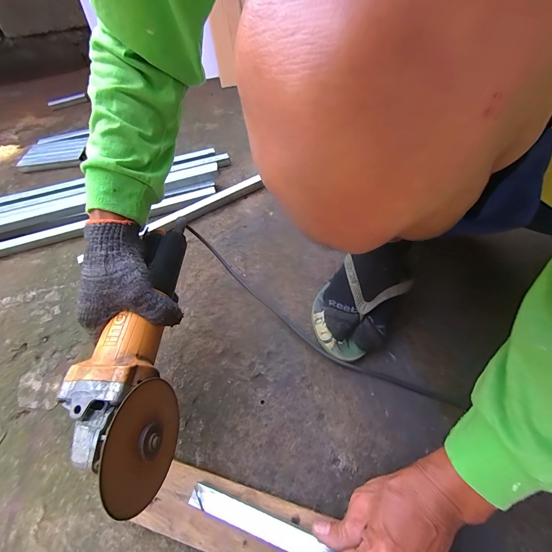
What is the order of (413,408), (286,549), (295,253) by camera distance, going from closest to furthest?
(286,549) < (413,408) < (295,253)

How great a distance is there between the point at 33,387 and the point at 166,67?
0.45 meters

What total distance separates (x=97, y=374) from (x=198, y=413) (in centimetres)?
16.0

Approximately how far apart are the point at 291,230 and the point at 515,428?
0.41m

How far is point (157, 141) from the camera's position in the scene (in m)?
0.33

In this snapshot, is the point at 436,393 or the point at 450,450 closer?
the point at 450,450

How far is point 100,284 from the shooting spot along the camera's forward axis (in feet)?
0.92

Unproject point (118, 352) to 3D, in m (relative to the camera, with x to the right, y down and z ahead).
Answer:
(-0.151, 0.073, 0.272)

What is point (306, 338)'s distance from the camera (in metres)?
0.42

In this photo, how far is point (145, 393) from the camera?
0.809 feet

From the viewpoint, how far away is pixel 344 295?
415mm

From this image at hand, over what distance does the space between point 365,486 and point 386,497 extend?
0.03 metres

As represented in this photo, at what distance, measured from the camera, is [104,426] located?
23.6cm

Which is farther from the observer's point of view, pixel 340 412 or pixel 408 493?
pixel 340 412

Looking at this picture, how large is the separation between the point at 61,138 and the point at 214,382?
82.0 centimetres

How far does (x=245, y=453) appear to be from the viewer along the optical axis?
0.34m

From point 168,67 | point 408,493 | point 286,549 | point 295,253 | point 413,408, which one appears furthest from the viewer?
point 295,253

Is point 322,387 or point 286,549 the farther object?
point 322,387

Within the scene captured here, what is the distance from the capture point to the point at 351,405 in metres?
0.36

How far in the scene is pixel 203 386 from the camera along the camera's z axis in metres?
0.39

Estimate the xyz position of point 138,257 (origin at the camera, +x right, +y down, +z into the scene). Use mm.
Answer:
(-142, -19, 296)

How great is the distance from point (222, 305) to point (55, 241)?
1.266ft

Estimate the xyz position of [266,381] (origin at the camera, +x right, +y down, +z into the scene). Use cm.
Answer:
(-1.2, 14.3, 38.8)
